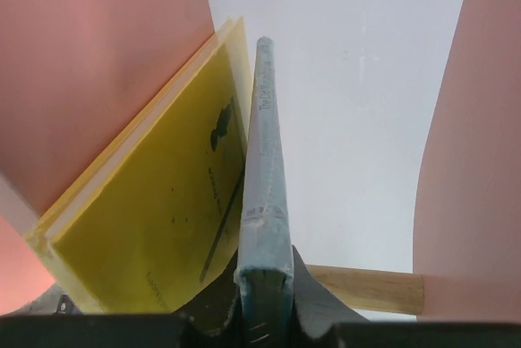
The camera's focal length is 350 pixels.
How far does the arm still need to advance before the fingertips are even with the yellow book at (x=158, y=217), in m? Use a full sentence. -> The forward distance from the fingertips along the approach axis to the yellow book at (x=158, y=217) is 0.013 m.
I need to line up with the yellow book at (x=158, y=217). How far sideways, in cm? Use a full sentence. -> The off-center distance of the yellow book at (x=158, y=217) from the gripper centerline is 4.7 cm left.
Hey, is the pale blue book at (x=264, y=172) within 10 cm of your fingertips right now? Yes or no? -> Yes.
